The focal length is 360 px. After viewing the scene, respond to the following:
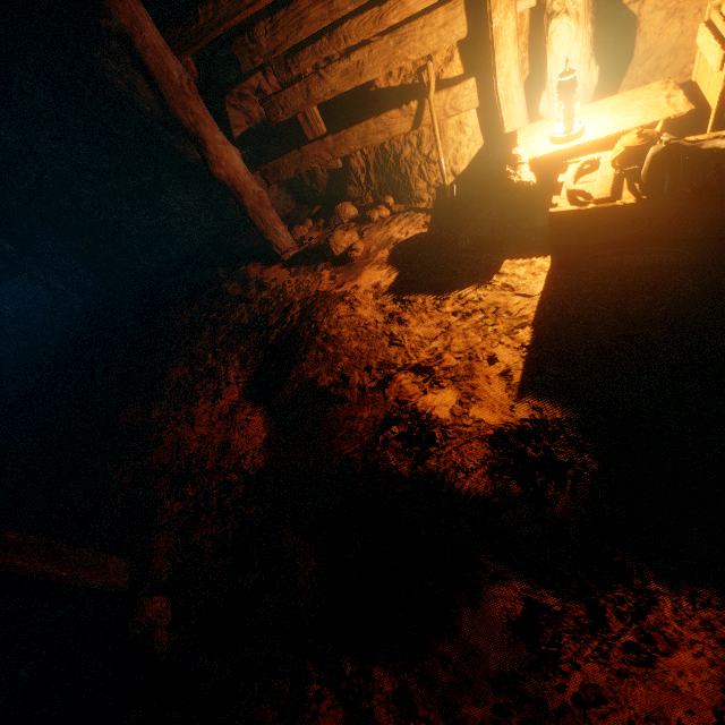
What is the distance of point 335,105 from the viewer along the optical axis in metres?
4.14

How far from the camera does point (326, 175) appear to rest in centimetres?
486

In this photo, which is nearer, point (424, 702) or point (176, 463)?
point (424, 702)

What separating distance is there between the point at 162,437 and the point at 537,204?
4062 mm

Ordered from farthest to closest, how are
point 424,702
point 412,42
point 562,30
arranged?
1. point 412,42
2. point 562,30
3. point 424,702

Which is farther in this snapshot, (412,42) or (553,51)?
(412,42)

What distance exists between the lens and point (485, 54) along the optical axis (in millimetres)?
3137

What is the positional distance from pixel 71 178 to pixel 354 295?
17.4ft

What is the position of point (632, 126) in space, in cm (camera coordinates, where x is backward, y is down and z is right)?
(-252, -164, 188)

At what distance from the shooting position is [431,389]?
250cm

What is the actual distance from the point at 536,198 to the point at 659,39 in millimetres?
1997

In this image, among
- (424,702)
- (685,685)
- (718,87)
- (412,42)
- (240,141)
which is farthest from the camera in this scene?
(240,141)

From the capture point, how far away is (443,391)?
244 cm

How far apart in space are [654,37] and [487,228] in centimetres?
220

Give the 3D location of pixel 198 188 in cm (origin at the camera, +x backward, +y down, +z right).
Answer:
(-570, -273, -257)

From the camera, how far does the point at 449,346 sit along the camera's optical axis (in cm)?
275

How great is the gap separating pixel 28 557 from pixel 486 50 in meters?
4.96

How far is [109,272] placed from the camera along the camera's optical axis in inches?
252

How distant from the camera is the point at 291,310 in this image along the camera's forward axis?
409 centimetres

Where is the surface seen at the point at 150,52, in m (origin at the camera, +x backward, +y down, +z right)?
(-3.32, -2.84, -1.95)

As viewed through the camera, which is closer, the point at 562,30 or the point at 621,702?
the point at 621,702

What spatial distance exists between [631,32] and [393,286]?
3139mm

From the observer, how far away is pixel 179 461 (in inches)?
131
